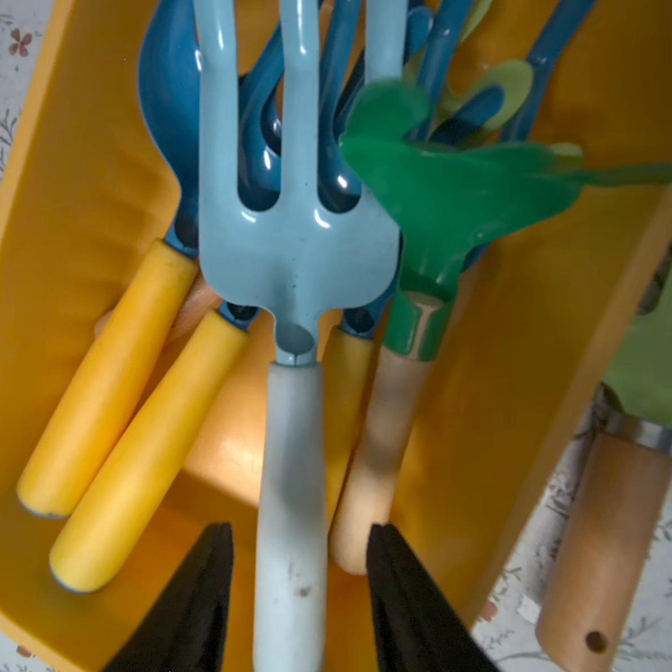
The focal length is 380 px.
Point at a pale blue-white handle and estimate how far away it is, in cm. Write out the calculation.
Location: (292, 523)
Endpoints: (258, 517), (326, 519)
Apparent size = sqrt((326 - 258)^2 + (519 - 517)^2) = 68 px
Real size ≈ 2.2 cm
Distance = focal length * real size / apparent size = 380 * 2.2 / 68 = 12.3 cm
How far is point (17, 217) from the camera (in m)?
0.115
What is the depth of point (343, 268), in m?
0.120
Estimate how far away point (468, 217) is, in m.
0.101
